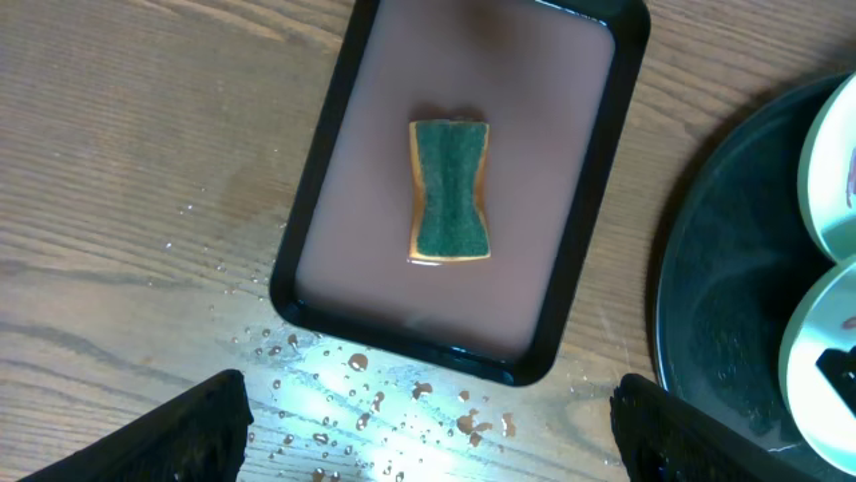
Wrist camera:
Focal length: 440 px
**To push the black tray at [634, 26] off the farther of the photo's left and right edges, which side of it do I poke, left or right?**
right

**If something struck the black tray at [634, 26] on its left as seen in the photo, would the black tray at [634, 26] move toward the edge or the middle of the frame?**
the edge

